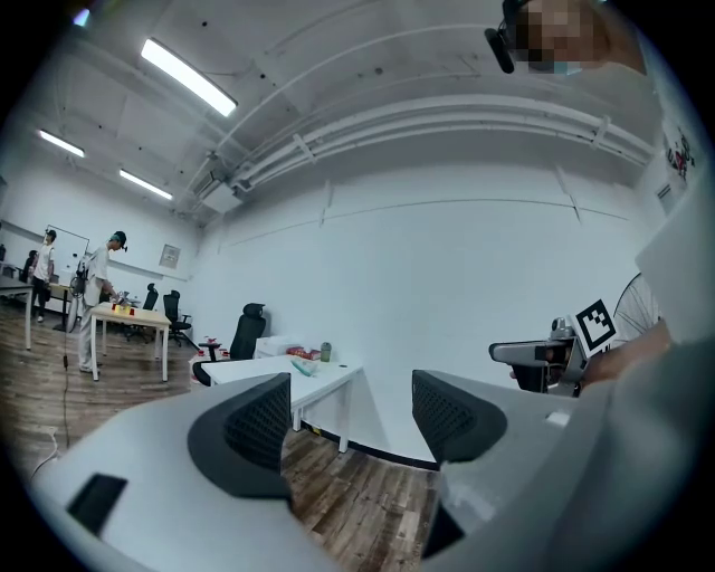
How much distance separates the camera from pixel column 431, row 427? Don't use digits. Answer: Seven centimetres
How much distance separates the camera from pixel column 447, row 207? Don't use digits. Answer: One hundred twenty-eight centimetres
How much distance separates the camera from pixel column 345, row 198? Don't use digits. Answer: One hundred seventy-five centimetres
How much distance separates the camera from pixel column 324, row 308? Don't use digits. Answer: One hundred fifty-six centimetres
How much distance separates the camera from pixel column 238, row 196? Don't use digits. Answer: Two hundred forty-two centimetres
